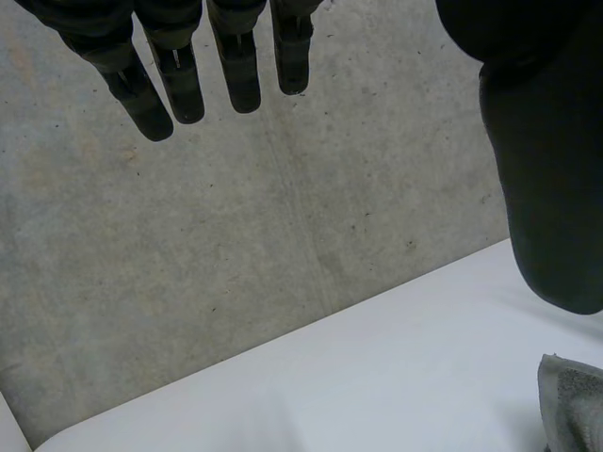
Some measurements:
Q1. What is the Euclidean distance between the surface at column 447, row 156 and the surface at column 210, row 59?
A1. about 50.9 cm

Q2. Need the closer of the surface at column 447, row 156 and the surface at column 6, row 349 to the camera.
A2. the surface at column 6, row 349

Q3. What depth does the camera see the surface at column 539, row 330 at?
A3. about 48.5 cm

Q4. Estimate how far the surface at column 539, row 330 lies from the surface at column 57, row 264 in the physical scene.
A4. about 73.6 cm

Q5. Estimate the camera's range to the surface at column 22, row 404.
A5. about 61.6 cm

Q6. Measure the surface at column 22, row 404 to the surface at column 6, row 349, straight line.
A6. about 9.8 cm

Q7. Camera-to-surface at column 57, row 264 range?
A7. about 60.9 cm

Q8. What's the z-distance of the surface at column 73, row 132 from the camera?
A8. about 59.6 cm

